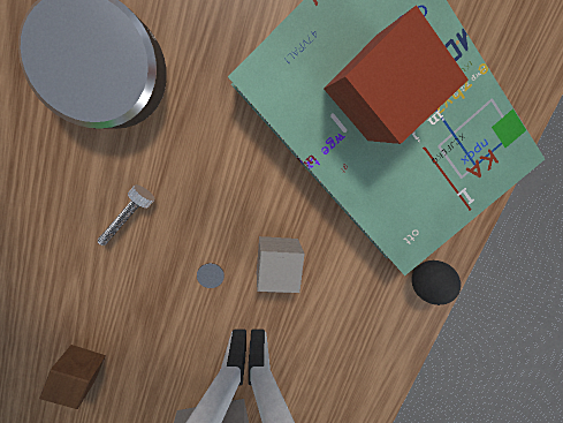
Q1. Along the viewing direction, how far away is the can at pixel x=91, y=59? Use a full sentence.
A1. The z-distance from the camera to the can at pixel x=91, y=59 is 0.189m.

Q2. Is the distance from the camera to the cube at pixel x=396, y=80 greater than the distance to the ball at pixel x=435, y=282? (yes/no)
A2. no

Q3. Which sits in front relative to the camera, the coin at pixel x=210, y=276 or the book at pixel x=381, y=176? Use a full sentence.
A3. In this photo, of the coin at pixel x=210, y=276 and the book at pixel x=381, y=176, the one closer to the camera is the book.

